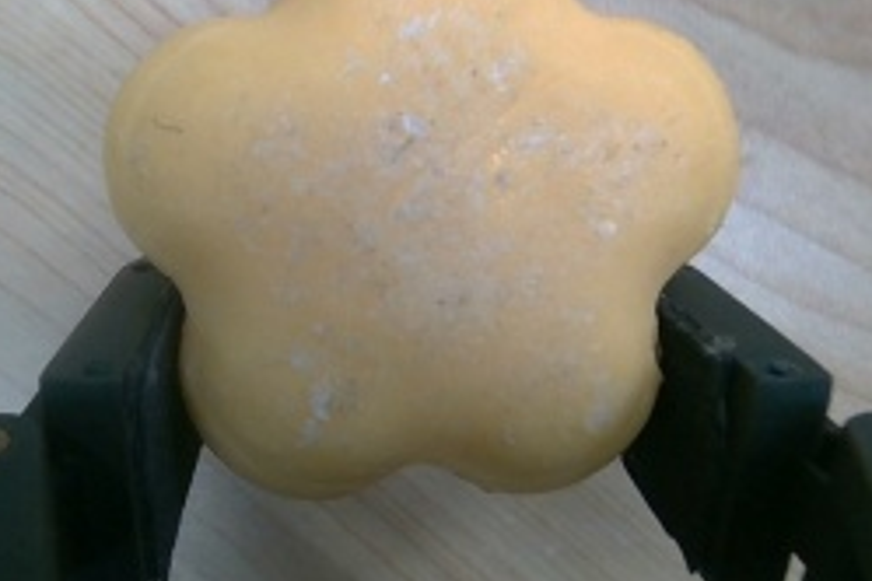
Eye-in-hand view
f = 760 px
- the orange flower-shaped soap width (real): 59 millimeters
